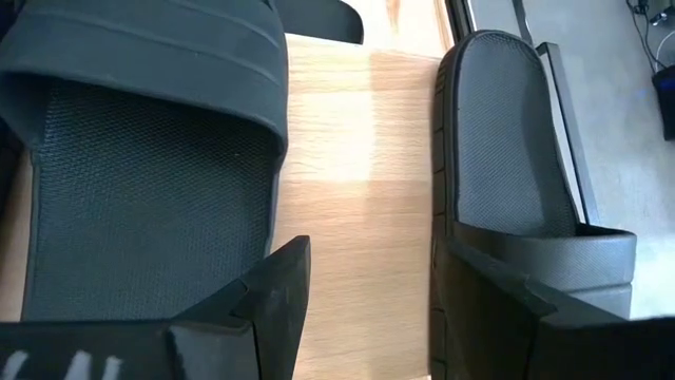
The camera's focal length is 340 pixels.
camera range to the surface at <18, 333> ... 3 cm
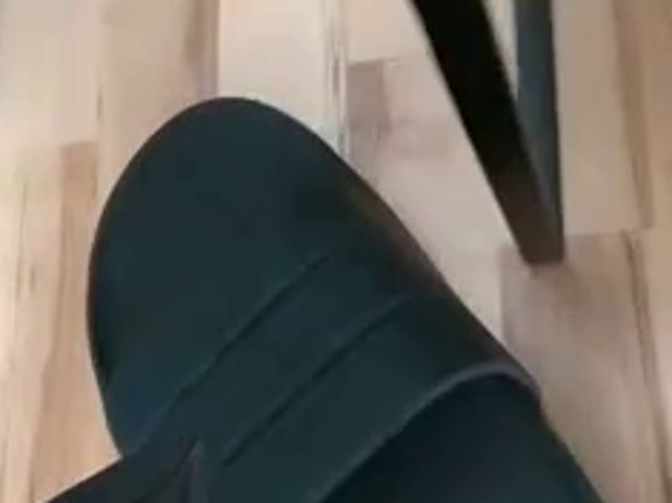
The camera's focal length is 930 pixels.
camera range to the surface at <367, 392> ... 20 cm
